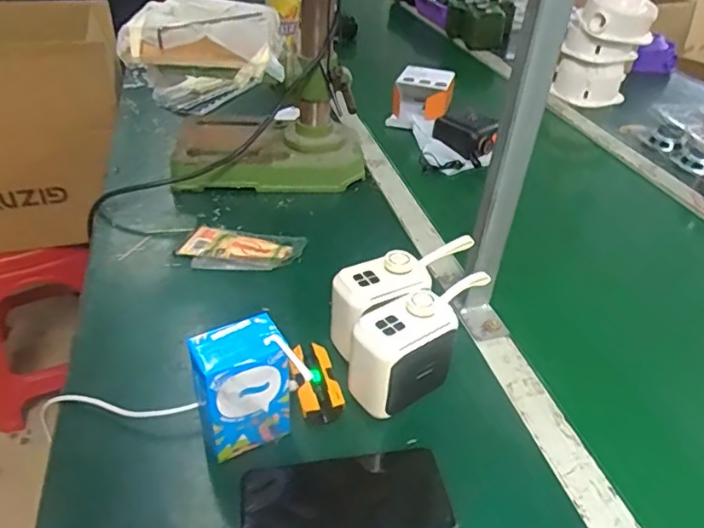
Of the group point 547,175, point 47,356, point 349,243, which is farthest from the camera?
point 47,356

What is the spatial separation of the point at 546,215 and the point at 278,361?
94.6cm

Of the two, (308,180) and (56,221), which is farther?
(56,221)

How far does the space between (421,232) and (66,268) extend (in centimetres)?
94.0

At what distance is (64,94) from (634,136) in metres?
1.099

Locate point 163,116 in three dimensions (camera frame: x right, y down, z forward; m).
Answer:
(-0.357, -0.279, 1.061)

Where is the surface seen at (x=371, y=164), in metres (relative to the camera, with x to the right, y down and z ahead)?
(0.030, -0.156, 0.880)

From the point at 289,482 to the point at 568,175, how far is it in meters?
0.951

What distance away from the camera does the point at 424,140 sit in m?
0.945

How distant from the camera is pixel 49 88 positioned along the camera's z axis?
1.083 metres

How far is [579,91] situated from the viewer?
1172 millimetres

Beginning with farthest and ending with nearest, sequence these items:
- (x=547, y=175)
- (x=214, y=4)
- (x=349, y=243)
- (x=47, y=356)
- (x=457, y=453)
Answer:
(x=47, y=356), (x=547, y=175), (x=214, y=4), (x=349, y=243), (x=457, y=453)

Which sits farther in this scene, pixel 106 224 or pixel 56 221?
pixel 56 221

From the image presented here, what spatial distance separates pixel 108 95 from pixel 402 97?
590 mm

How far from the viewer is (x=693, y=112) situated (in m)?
1.024

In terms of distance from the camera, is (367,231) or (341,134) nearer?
(367,231)

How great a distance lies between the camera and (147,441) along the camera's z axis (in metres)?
0.459

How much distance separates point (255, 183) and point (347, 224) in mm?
161

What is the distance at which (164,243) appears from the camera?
71.5cm

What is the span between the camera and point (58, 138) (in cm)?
118.5

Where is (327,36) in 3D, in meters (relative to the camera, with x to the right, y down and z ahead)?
(-0.033, -0.312, 0.769)

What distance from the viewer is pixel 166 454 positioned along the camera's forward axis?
0.453 meters

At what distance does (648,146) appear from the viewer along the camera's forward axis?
1.026 m
